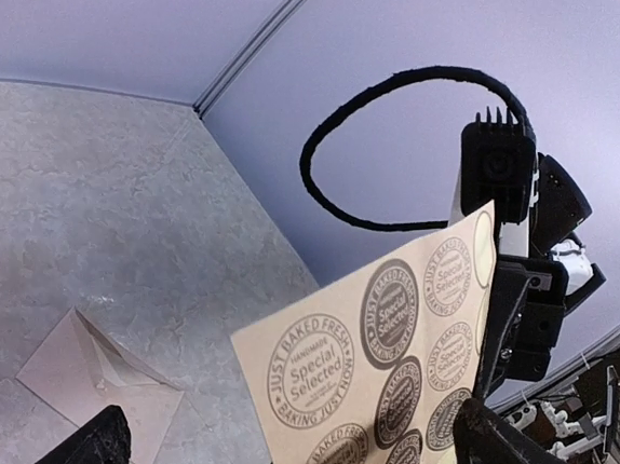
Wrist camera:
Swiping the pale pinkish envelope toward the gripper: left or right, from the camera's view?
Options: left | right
right
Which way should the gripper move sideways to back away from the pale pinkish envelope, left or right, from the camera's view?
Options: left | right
right
